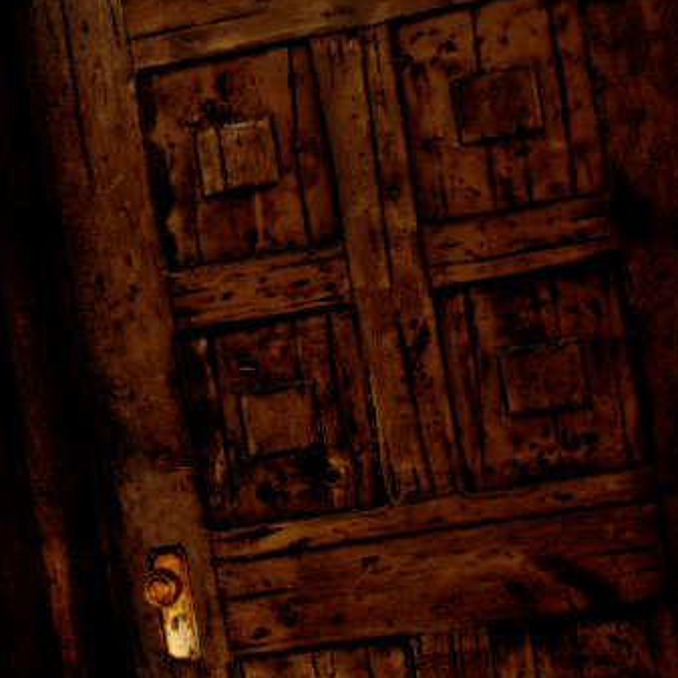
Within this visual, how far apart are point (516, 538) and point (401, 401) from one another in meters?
0.26

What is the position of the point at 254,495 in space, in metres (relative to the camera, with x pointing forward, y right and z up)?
(0.94, -0.12, -0.24)

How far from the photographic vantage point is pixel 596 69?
0.95 m

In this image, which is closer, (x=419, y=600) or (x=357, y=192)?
(x=419, y=600)

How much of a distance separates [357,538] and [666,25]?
33.3 inches

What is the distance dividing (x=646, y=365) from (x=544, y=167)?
0.32m

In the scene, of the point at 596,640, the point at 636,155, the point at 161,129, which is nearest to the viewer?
the point at 596,640

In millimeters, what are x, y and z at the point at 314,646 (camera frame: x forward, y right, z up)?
(910, -35, -459)

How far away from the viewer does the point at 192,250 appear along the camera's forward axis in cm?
98

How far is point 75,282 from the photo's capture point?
1.00 meters

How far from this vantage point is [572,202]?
0.93 meters

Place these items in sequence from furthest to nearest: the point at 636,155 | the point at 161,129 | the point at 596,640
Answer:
the point at 161,129, the point at 636,155, the point at 596,640

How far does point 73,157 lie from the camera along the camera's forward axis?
101 centimetres

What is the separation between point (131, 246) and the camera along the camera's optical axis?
0.99 meters

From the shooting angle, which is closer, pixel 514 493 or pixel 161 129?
pixel 514 493

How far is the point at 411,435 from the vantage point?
926mm

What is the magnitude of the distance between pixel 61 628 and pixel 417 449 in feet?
1.74

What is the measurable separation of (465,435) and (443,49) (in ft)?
1.82

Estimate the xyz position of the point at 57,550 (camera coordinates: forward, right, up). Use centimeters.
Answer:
(83, -37, -28)

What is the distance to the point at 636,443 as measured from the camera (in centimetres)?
89

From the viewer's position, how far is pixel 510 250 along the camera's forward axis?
94 cm

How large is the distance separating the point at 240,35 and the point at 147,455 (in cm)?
64
